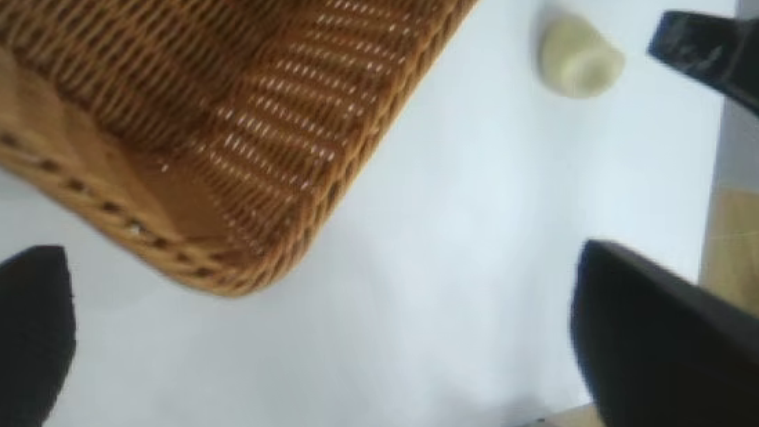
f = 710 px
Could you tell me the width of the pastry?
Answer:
5.8 centimeters
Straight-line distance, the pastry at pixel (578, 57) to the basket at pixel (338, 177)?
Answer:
27.9 centimeters
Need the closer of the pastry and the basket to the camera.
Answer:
the basket
